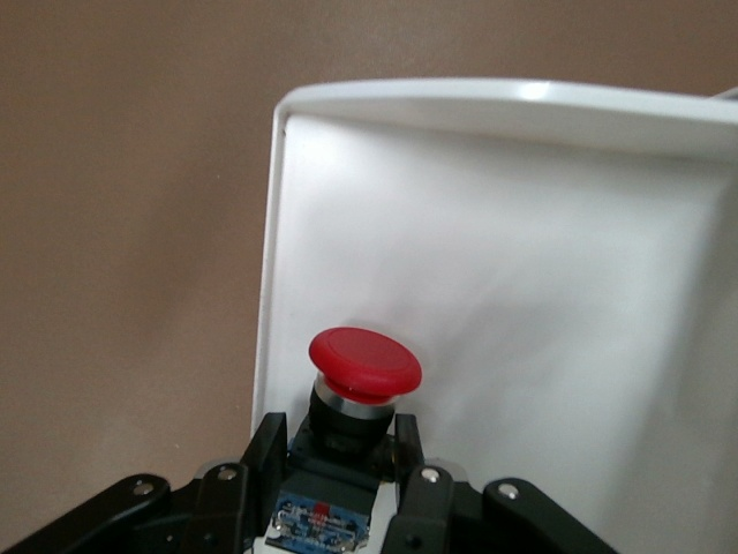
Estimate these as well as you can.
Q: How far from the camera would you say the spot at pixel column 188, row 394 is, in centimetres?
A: 35
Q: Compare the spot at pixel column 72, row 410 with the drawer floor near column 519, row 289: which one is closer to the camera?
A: drawer floor near column 519, row 289
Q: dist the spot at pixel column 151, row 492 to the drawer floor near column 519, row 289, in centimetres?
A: 14
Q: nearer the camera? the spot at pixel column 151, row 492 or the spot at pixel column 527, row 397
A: spot at pixel column 151, row 492
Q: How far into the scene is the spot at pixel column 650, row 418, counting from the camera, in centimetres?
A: 18
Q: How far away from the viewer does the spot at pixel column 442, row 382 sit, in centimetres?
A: 19
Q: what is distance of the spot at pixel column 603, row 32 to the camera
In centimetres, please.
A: 28
